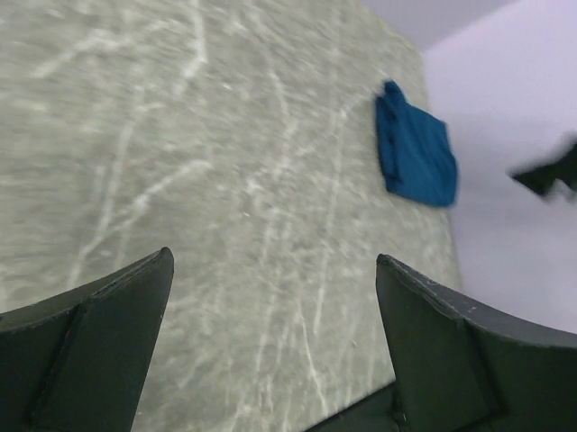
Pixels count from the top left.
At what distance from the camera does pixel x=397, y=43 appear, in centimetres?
About 79.2 centimetres
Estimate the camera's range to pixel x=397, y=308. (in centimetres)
About 11.9 centimetres
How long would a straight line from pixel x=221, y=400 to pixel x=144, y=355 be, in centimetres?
About 26.0 centimetres
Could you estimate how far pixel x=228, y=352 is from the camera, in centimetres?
About 35.9 centimetres
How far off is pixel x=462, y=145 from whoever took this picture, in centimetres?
About 82.4 centimetres
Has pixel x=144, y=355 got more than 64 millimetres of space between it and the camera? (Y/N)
Y
